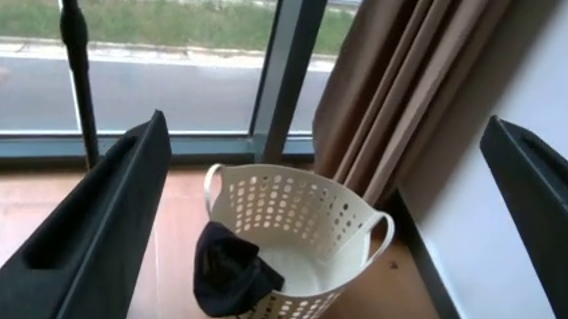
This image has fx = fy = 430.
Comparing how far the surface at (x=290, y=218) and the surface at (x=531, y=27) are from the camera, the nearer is the surface at (x=531, y=27).
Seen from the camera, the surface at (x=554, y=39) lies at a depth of 34.7 inches.
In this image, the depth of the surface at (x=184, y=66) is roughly 48.7 inches.
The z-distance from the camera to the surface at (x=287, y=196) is 46.4 inches.
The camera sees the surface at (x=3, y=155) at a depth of 46.5 inches.
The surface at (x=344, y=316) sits 46.2 inches from the camera.
